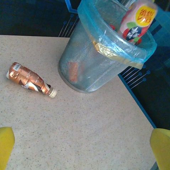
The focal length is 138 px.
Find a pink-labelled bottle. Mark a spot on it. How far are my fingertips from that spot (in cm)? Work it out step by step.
Where the fingertips would meet: pixel (81, 135), depth ≈ 9.3 cm
Pink-labelled bottle: pixel (136, 21), depth ≈ 31.6 cm
Forward = object depth - fingertip depth = 31.6 - 9.3 = 22.3 cm
Right of the fingertips ≈ 13.0 cm
Down from the fingertips ≈ -18.1 cm
Straight-line distance = √(forward² + right² + down²) = √(22.3² + 13.0² + (-18.1)²) = 31.5 cm
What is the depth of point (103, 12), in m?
0.509
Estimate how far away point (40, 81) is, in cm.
44.2
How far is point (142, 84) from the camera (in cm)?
72.2
